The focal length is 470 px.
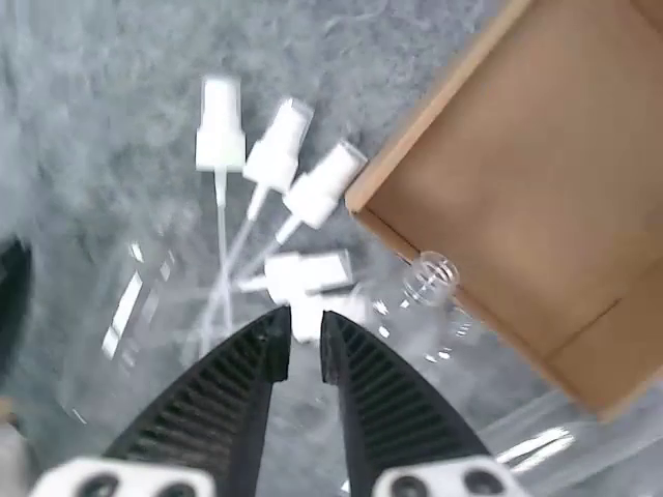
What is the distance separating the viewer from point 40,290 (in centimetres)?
25.3

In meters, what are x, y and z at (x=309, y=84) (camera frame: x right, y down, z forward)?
(-0.016, -0.082, 0.233)

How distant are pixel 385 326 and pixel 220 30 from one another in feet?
0.568

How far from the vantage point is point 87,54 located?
228mm

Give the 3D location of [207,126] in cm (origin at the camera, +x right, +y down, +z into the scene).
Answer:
(-6.6, -6.1, 23.4)

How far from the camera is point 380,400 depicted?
0.324 ft

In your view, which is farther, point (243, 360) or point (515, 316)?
point (515, 316)

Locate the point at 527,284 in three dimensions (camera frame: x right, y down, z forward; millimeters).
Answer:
(102, 19, 256)

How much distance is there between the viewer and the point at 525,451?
26.8 centimetres

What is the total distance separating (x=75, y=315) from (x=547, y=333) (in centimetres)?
25.8

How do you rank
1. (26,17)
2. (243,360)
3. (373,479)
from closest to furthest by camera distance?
(373,479), (243,360), (26,17)

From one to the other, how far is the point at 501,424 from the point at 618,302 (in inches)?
3.67

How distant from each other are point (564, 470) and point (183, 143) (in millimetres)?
278

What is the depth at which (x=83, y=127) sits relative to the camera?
9.25 inches

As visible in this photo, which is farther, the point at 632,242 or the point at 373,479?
the point at 632,242

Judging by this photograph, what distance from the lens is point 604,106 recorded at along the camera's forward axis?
240 millimetres

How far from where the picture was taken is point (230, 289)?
0.253 metres

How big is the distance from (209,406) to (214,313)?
16.7cm

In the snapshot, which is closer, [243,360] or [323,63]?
[243,360]

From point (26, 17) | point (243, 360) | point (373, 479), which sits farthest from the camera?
point (26, 17)

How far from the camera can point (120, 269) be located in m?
0.252

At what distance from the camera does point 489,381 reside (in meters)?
0.258

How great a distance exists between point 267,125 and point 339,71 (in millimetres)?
45
